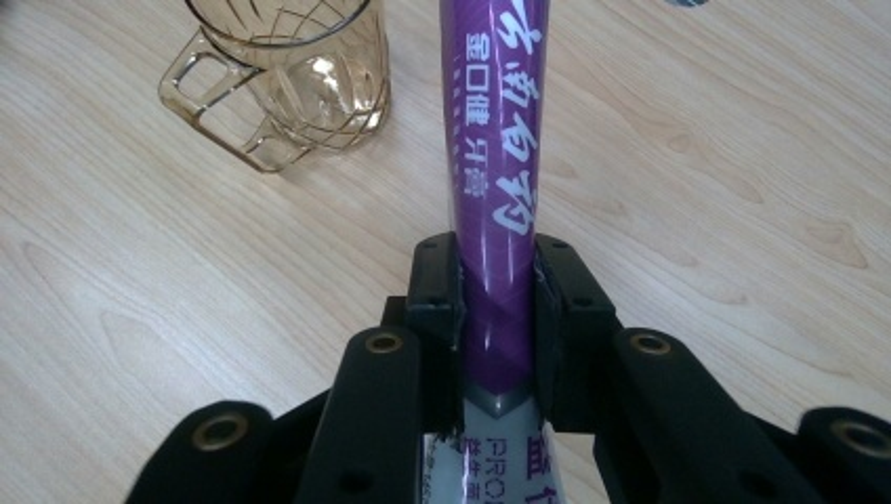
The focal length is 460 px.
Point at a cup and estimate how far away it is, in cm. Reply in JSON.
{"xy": [299, 47], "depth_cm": 16.8}
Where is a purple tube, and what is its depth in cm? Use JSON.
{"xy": [492, 28], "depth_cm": 7.6}
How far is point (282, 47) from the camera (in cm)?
16.7
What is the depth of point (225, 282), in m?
0.244
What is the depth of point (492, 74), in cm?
7.7
